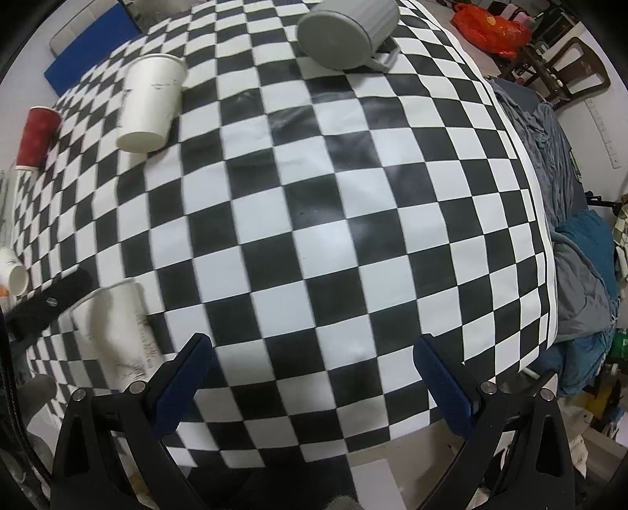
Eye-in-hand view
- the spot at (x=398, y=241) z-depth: 19 centimeters
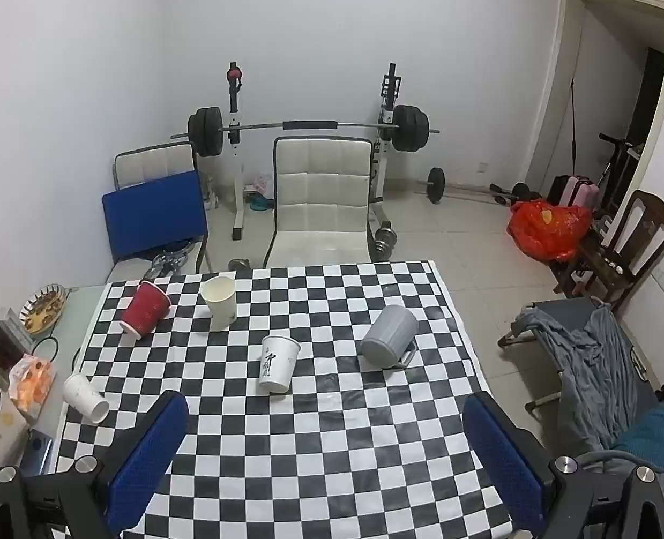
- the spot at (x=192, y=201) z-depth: 134 centimeters
